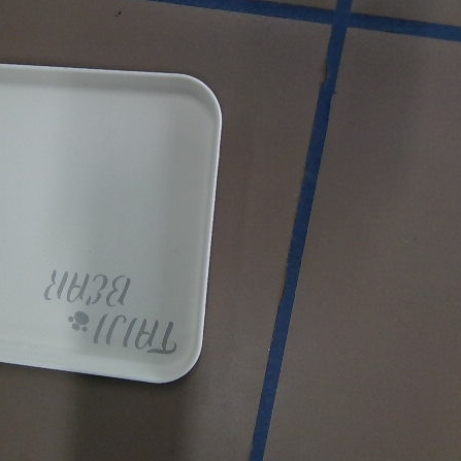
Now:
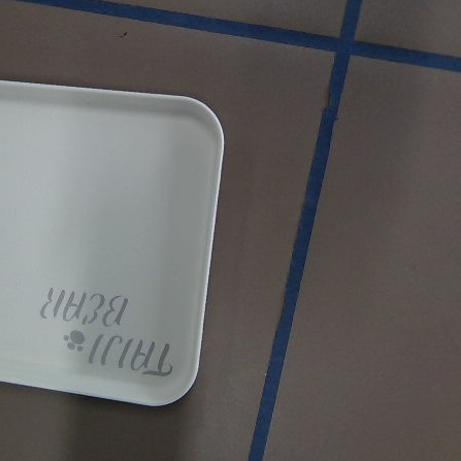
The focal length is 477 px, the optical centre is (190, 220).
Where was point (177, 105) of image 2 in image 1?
[174, 83]
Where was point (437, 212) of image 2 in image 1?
[438, 184]
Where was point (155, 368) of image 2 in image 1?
[159, 346]
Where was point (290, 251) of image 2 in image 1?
[290, 226]
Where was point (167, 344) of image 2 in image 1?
[171, 323]
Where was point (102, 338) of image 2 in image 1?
[106, 318]
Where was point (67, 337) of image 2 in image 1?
[71, 318]
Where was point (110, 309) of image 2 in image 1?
[113, 290]
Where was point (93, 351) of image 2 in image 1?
[97, 331]
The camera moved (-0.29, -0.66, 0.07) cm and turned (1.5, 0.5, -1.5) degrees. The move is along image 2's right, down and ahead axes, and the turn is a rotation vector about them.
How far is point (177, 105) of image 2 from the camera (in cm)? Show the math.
Same point in image 1: (174, 83)
Lens distortion: small
Corrected for the turn = (174, 83) rotated by (-1.5, -0.5, 1.5) degrees = (173, 96)
Parallax in y = 96 − 105 = -9 px, too small to triangulate
Depth by eye ≈ 34.2 cm
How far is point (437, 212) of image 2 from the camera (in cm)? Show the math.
Same point in image 1: (438, 184)
Lens distortion: small
Corrected for the turn = (438, 184) rotated by (-1.5, -0.5, 1.5) degrees = (433, 203)
Parallax in y = 203 − 212 = -9 px, too small to triangulate
Depth by eye ≈ 32.9 cm
